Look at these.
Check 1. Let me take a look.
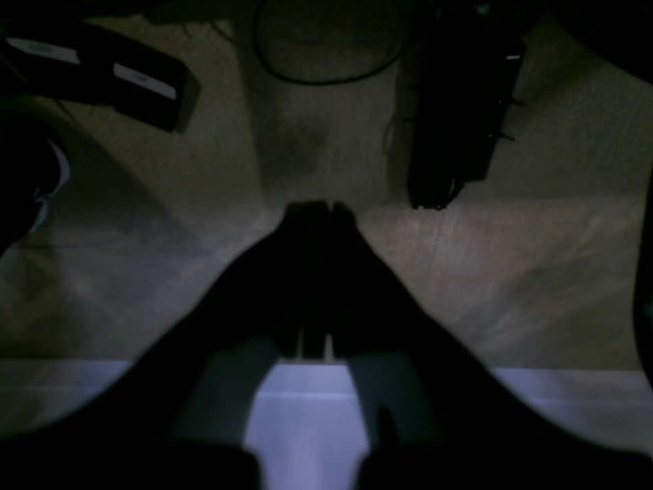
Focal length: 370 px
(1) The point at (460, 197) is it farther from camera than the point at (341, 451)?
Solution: Nope
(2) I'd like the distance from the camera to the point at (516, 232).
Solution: 79.6 cm
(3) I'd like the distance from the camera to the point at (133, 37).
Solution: 53.4 cm
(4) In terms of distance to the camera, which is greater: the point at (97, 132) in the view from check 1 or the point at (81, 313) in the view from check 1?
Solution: The point at (81, 313) in the view from check 1
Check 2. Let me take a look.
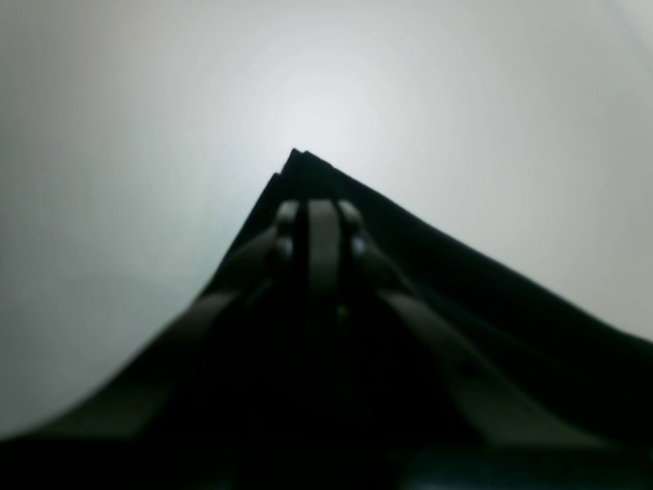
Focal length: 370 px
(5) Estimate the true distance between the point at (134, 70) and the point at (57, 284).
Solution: 11.9 cm
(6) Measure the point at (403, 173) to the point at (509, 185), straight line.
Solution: 7.5 cm
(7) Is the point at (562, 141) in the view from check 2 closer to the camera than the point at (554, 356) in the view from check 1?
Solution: Yep
